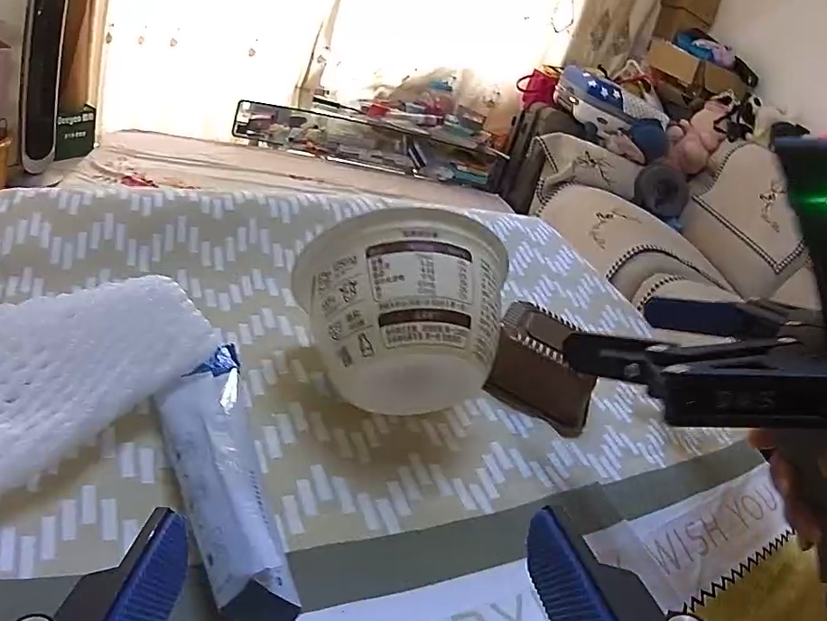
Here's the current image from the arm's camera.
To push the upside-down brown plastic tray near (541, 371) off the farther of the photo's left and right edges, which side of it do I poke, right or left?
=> right
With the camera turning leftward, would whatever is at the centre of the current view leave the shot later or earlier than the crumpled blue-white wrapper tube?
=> earlier
